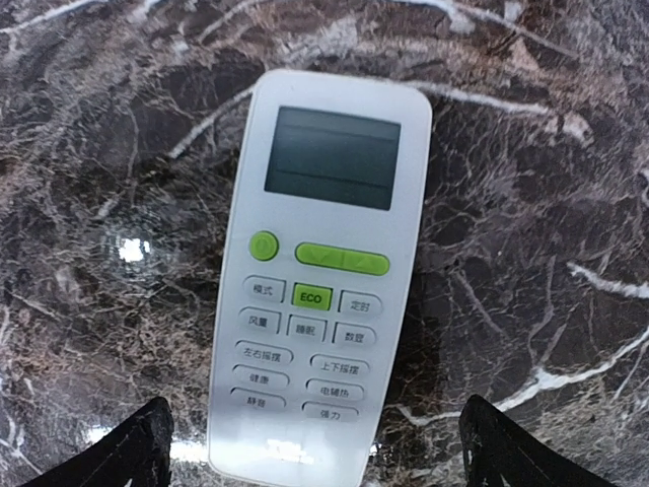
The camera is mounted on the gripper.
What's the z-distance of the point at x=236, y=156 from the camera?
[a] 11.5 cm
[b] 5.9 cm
a

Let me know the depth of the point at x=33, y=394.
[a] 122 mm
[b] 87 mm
a

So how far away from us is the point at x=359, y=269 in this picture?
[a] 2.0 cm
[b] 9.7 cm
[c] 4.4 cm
b

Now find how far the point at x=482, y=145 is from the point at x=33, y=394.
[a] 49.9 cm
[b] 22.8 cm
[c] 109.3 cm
b

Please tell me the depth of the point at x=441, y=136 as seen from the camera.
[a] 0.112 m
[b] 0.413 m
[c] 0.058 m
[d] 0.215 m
a

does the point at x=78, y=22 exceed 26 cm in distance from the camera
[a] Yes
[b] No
b

